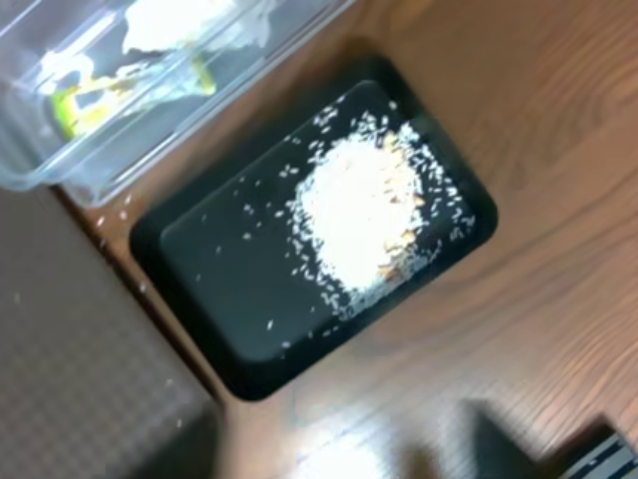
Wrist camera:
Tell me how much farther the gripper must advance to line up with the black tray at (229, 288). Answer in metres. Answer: The black tray at (229, 288): 0.319 metres.
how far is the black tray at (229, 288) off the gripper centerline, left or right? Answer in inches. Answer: Estimate: 4.0 inches left.
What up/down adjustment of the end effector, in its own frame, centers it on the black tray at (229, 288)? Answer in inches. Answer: It's 5.2 inches down.
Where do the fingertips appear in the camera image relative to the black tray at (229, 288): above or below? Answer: The fingertips appear below the black tray at (229, 288) in the camera image.
